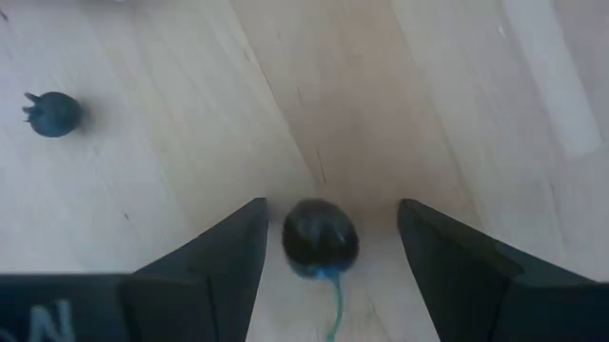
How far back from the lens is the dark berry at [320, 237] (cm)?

approximately 9.9 cm

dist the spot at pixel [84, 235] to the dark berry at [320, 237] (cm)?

approximately 8.7 cm

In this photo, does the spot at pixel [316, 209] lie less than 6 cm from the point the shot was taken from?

no

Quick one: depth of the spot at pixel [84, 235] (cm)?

approximately 11.3 cm

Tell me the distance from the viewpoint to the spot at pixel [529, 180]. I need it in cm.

approximately 11.0 cm

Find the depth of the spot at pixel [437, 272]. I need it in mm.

approximately 83 mm

